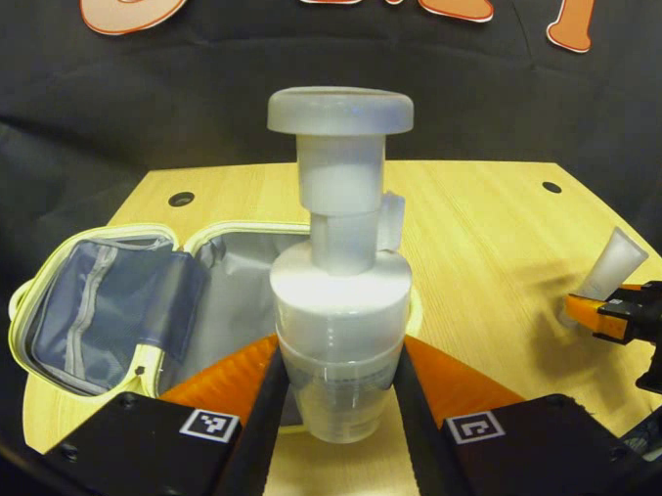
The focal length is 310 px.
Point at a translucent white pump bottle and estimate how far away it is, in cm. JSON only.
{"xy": [340, 278], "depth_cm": 9.2}
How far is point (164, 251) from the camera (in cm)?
39.6
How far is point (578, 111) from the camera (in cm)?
65.0
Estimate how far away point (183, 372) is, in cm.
27.4
